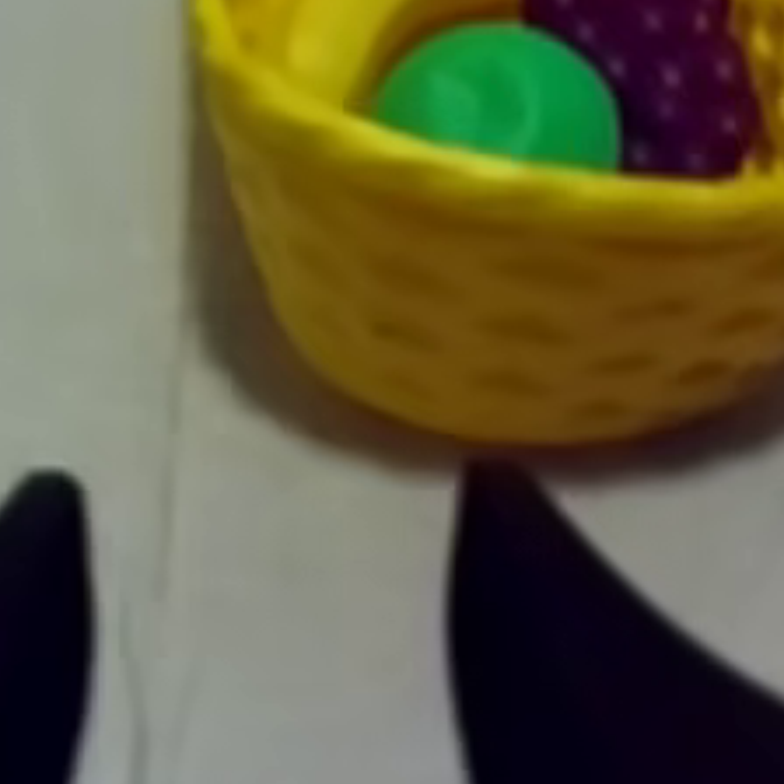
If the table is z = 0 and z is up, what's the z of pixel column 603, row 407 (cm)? 2.6cm
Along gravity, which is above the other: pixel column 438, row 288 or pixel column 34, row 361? pixel column 438, row 288
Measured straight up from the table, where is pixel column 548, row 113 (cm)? 5.5cm
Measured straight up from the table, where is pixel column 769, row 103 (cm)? 2.5cm
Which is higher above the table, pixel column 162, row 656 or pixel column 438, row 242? pixel column 438, row 242
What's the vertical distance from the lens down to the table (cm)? 26.7cm
